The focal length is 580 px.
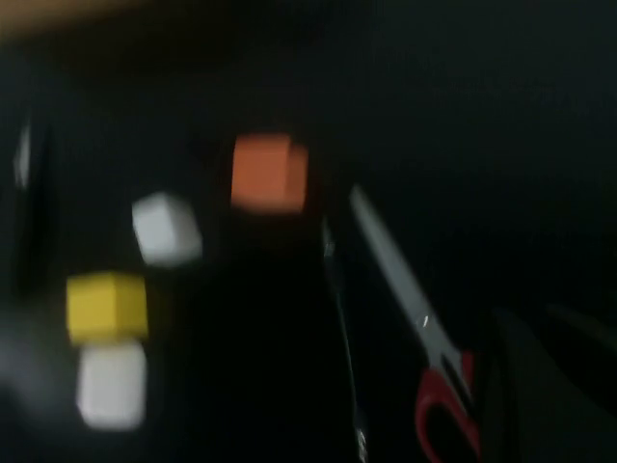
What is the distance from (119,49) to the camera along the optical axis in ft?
1.373

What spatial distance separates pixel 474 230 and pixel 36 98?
0.325 metres

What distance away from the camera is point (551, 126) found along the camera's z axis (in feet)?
1.065

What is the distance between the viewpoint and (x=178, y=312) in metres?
0.373

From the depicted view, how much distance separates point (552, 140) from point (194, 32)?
0.801 ft

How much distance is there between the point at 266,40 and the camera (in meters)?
0.386

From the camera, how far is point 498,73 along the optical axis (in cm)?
33.8

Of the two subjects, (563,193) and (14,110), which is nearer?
(563,193)

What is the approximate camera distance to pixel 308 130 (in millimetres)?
368

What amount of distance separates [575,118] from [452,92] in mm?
68

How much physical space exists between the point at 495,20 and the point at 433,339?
189mm

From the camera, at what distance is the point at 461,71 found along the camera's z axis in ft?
1.133

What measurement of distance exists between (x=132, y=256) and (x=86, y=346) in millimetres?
66

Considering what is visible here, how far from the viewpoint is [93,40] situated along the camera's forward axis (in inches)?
16.74

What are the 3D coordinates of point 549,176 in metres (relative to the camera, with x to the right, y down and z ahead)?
(0.137, -0.034, 0.320)

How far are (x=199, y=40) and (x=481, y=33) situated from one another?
186 millimetres

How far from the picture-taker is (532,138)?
1.071 feet

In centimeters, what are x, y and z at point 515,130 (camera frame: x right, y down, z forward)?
(12.1, -6.1, 33.0)

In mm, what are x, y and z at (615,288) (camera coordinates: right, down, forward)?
(163, 26, 302)
